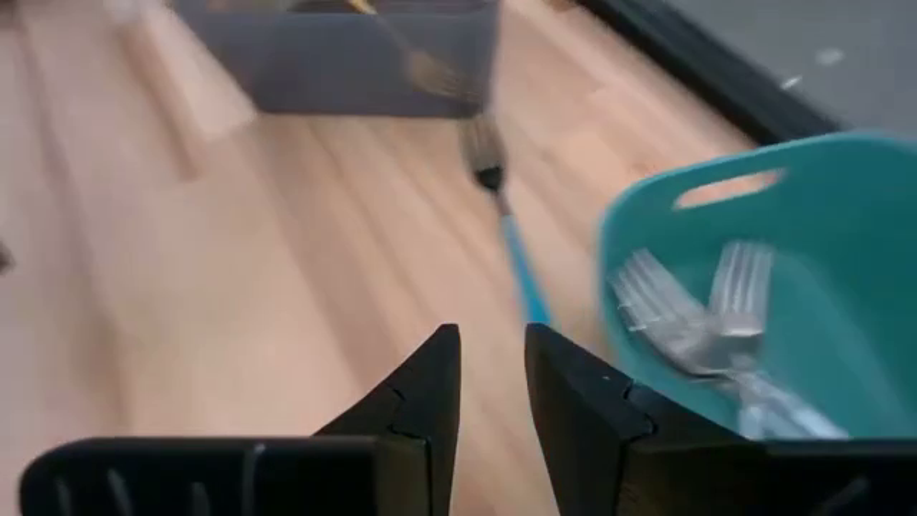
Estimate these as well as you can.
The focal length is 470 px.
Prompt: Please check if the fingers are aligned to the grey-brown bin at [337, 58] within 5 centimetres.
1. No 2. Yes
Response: 1

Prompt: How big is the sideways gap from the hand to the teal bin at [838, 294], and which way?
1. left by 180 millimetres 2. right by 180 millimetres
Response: 2

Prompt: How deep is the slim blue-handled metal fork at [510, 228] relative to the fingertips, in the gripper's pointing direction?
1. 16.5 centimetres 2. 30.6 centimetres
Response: 1

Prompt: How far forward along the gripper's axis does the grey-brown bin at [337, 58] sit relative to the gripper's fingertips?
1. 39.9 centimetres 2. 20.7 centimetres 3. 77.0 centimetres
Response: 2

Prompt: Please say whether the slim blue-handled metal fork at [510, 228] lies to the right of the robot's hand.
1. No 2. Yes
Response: 2

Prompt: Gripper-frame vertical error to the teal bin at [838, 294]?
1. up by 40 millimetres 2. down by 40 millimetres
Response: 2

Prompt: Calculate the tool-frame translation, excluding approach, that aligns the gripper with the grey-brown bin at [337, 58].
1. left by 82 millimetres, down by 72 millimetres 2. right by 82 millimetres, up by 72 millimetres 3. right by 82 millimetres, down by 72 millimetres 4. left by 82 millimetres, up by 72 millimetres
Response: 4

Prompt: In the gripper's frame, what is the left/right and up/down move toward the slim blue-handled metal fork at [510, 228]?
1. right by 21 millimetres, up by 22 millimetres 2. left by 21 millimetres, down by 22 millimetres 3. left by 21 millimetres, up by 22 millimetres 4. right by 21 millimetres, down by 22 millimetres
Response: 4

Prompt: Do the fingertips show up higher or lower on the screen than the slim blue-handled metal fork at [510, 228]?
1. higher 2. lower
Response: 2

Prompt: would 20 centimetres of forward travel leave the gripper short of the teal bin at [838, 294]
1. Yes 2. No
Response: 2

